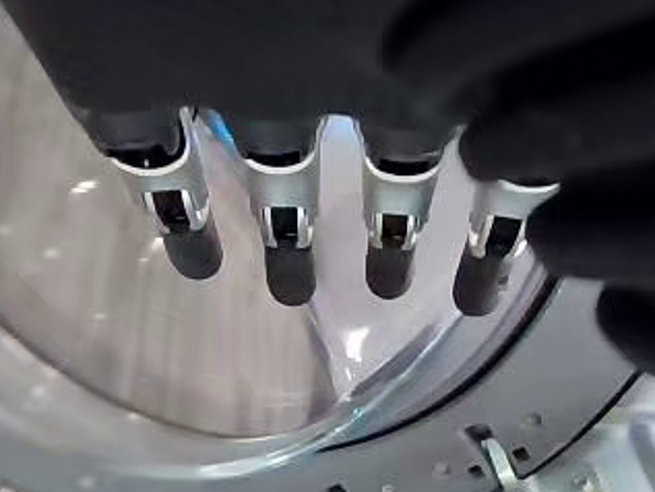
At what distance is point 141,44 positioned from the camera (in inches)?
3.62

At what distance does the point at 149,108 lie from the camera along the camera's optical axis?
99 millimetres

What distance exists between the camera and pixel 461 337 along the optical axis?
12.73 inches

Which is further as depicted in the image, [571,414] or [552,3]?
[571,414]

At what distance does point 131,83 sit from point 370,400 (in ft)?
0.89

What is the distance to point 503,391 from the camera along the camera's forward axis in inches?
12.86

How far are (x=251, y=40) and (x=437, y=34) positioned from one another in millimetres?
27

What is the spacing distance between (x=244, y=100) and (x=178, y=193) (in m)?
0.05

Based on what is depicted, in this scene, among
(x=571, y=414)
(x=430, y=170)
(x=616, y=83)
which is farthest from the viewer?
(x=571, y=414)

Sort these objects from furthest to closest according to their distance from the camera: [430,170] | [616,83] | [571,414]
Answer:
[571,414]
[430,170]
[616,83]

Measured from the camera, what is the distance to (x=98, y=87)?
3.91 inches

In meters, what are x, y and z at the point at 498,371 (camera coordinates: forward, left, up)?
(0.324, -0.092, -0.067)

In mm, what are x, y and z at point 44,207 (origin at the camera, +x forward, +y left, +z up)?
(279, 114, 13)

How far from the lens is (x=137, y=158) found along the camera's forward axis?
12.6 centimetres

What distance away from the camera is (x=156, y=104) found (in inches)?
4.02

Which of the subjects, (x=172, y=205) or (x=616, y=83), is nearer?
(x=616, y=83)

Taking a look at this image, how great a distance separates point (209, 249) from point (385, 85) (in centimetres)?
10.7

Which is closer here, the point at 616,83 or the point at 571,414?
the point at 616,83

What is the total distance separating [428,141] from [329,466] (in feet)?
0.92

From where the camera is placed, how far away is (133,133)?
0.377ft

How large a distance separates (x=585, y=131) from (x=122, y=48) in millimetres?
61

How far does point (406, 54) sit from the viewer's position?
0.08m

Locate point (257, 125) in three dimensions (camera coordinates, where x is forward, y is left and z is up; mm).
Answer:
(107, 11, 19)
